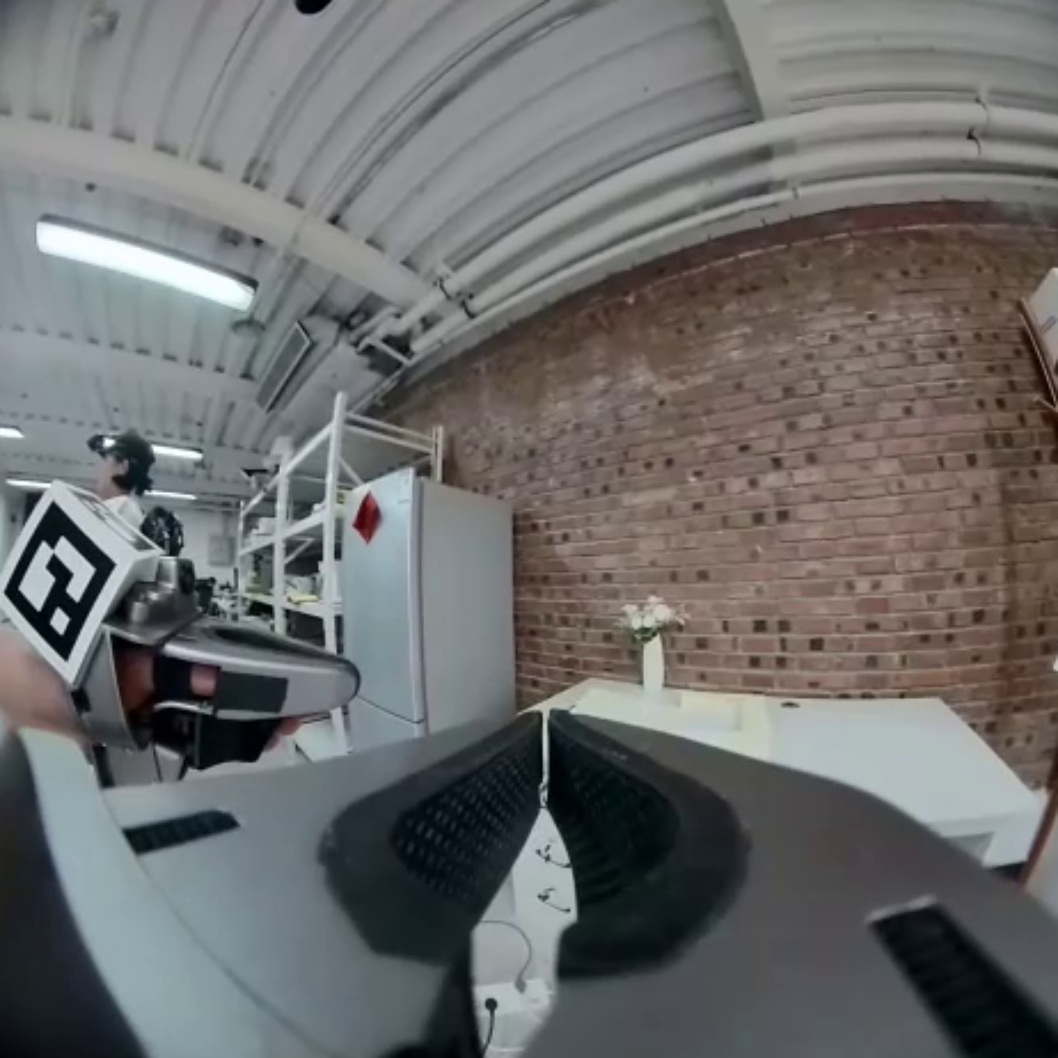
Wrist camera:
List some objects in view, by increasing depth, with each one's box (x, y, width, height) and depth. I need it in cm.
1. white refrigerator: [341, 469, 174, 282]; 110.1 cm
2. white flower vase: [641, 634, 23, 64]; 111.8 cm
3. white metal shelf: [243, 394, 199, 119]; 159.7 cm
4. white shelving cabinet: [236, 392, 208, 261]; 208.2 cm

